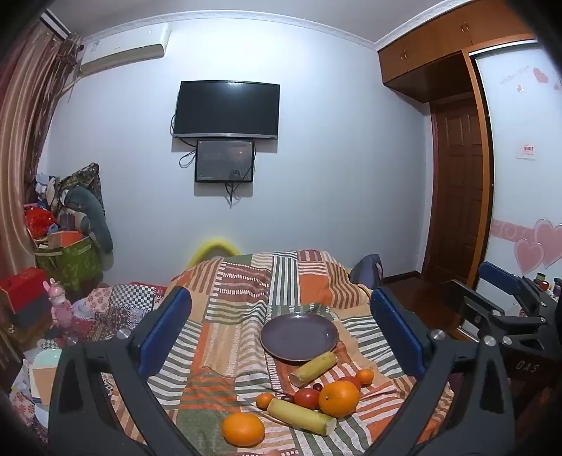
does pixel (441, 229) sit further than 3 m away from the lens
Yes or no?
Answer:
No.
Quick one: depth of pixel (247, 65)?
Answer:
1.31 m.
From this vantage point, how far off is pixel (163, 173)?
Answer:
1.32 m.
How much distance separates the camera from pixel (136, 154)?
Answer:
1.24 m.
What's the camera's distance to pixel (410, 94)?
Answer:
1.67 m.
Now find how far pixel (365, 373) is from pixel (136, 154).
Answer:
1.71 m.
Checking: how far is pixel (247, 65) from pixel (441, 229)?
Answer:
2.38 m.
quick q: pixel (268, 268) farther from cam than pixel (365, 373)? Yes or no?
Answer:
Yes.
